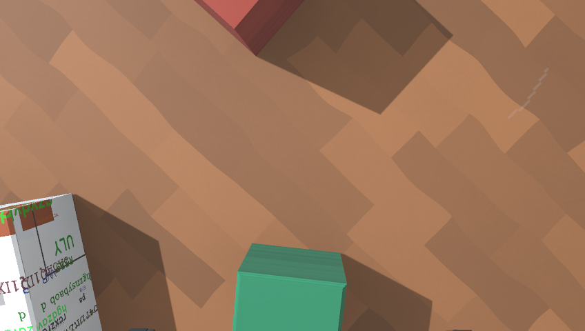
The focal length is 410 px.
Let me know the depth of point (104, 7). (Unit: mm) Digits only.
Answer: 132
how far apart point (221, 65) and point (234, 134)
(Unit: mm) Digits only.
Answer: 22
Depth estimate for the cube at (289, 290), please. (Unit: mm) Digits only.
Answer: 108
